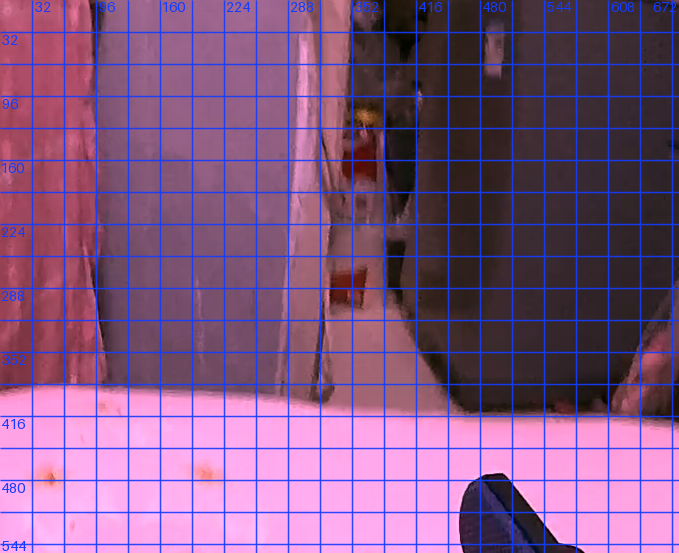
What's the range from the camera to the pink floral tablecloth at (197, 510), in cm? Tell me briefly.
Maybe 22.8 cm.
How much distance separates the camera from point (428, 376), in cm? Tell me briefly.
Roughly 134.7 cm.
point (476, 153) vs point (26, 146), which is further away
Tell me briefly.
point (476, 153)
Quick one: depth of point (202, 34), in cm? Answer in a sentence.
It's 56.5 cm away.
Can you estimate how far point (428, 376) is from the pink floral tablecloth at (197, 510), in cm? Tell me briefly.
About 115.6 cm apart.
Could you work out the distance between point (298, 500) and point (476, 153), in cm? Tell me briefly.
approx 100.0 cm
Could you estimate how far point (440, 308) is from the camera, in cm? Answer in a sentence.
I'd estimate 132.8 cm.
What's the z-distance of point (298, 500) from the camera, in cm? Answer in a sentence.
I'd say 24.8 cm.
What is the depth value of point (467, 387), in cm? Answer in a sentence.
The camera is 119.6 cm from point (467, 387).
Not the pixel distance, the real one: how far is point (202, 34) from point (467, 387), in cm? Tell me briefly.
Roughly 87.6 cm.
